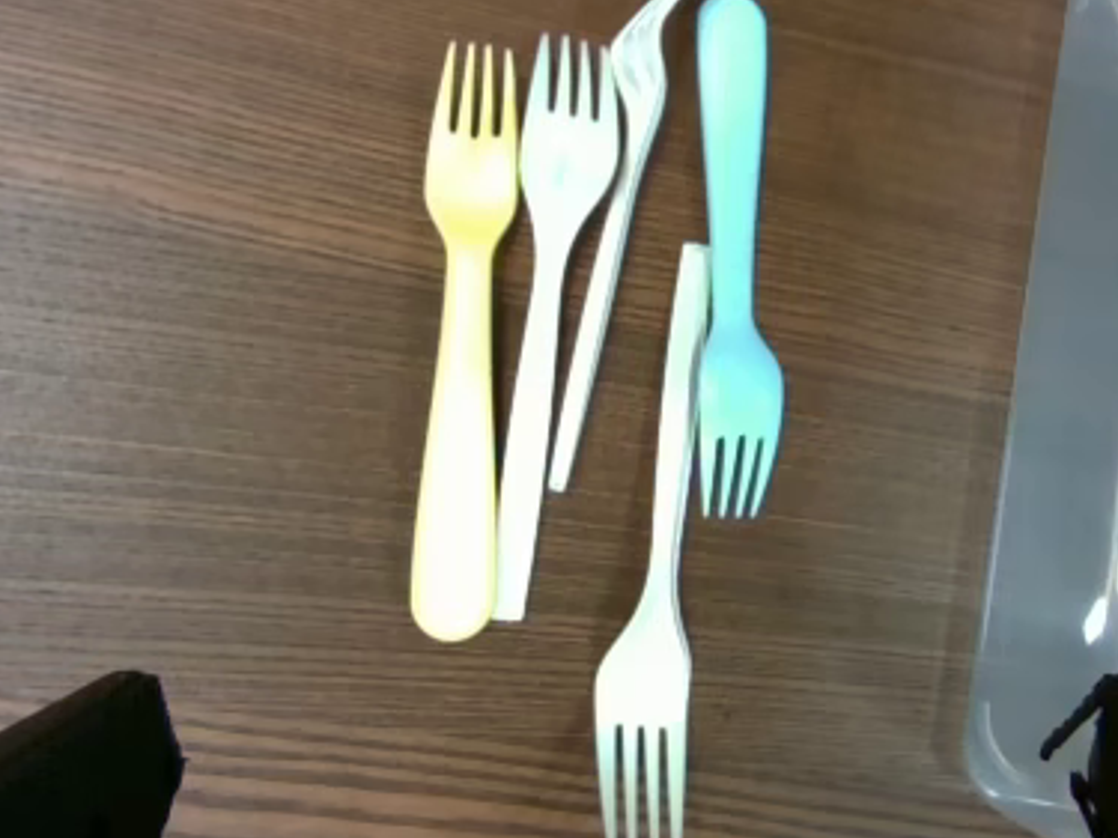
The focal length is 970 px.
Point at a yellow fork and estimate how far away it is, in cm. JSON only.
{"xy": [472, 147], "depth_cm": 26.9}
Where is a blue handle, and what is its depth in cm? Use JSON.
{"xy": [731, 34], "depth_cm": 29.2}
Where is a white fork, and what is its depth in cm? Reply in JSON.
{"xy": [645, 663], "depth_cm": 26.3}
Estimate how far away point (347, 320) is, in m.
0.26
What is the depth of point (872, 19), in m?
0.31
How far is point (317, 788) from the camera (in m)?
0.24
